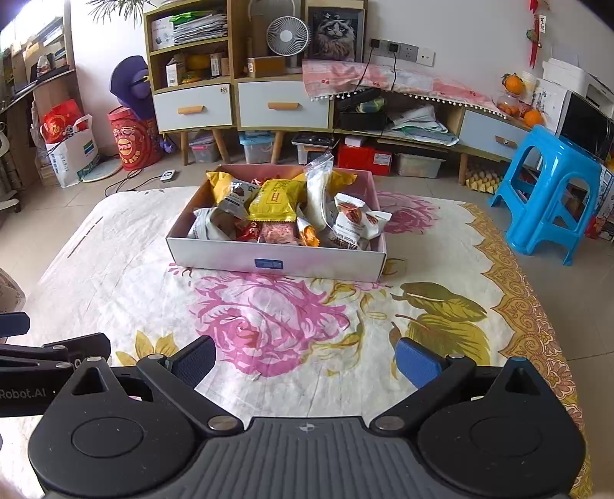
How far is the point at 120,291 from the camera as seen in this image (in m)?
0.309

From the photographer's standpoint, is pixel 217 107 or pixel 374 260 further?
pixel 217 107

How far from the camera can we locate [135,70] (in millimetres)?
890

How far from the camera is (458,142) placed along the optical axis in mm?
1002

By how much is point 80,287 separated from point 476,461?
446mm

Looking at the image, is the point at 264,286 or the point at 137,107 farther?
the point at 137,107

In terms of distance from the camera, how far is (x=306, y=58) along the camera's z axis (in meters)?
1.007

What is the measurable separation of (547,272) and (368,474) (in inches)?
46.81

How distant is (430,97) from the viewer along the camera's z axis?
0.896 m

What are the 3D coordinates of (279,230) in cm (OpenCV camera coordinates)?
(-3.3, -4.7, 32.4)

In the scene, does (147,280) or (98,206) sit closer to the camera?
(147,280)

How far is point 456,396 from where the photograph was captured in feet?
0.230

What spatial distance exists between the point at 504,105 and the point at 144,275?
5.018 ft

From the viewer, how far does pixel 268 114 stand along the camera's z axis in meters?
1.014

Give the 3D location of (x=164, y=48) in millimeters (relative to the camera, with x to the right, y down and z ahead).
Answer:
(-593, -917, 788)

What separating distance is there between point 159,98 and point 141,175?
409 millimetres

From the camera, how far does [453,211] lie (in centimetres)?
44.3

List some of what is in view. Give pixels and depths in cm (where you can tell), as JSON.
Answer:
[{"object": "clear white bag", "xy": [319, 184]}, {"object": "yellow packet", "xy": [274, 202], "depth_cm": 32.7}, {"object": "shallow cardboard box", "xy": [230, 255], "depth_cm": 31.1}, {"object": "blue plastic stool", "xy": [549, 192]}]
